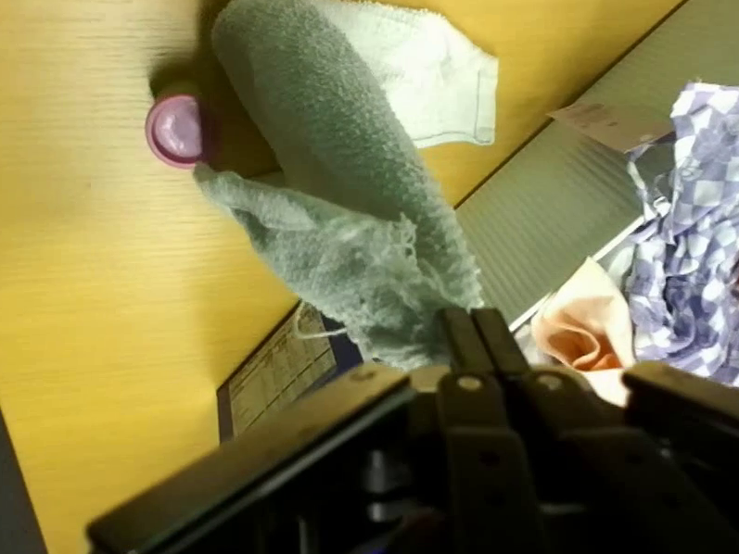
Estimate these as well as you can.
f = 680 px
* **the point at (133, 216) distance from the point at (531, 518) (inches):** 18.9
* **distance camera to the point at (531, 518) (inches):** 3.3
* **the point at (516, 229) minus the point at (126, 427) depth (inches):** -4.6
